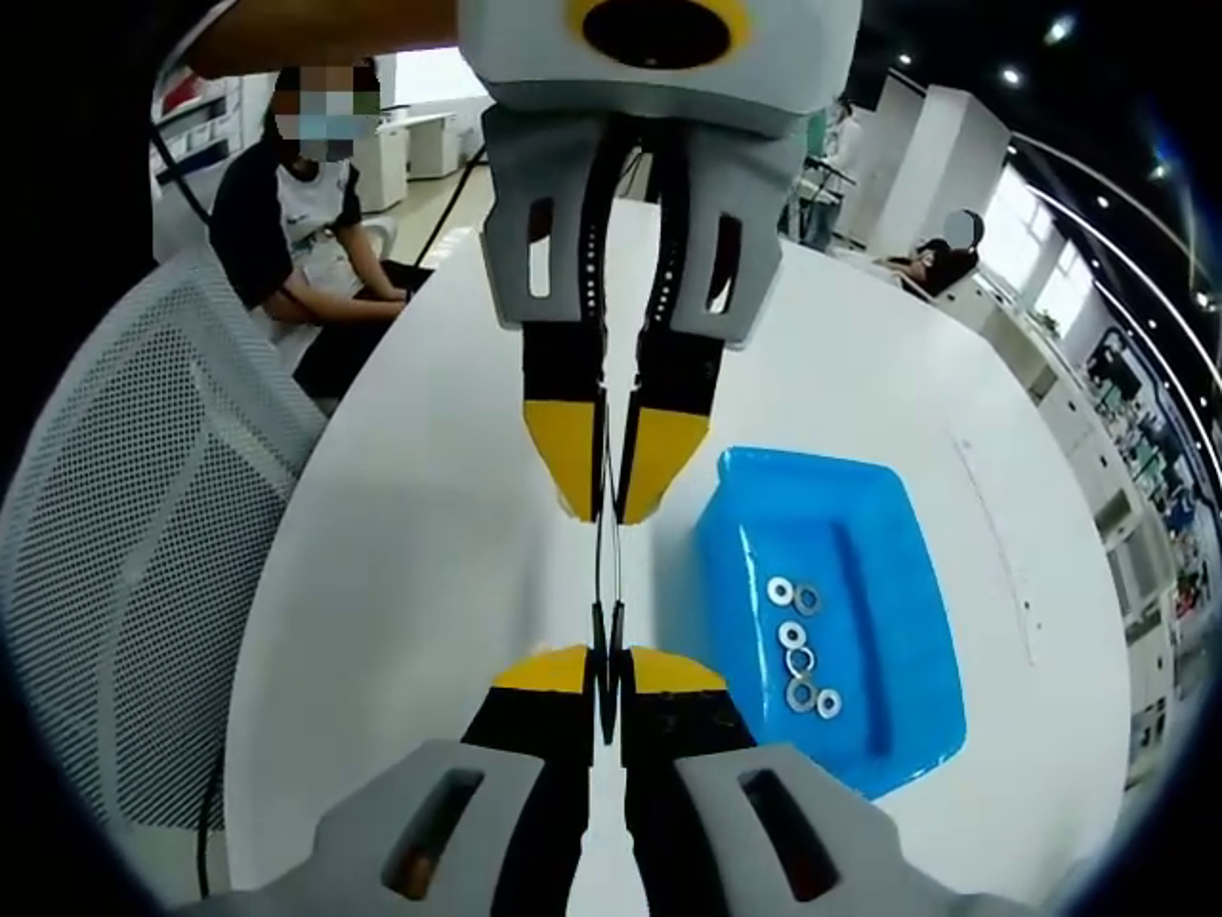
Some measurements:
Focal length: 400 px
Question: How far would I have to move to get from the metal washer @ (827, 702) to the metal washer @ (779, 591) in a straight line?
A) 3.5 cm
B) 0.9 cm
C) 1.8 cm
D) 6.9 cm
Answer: D) 6.9 cm

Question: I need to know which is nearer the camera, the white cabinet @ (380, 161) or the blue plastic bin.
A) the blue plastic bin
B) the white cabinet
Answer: A) the blue plastic bin

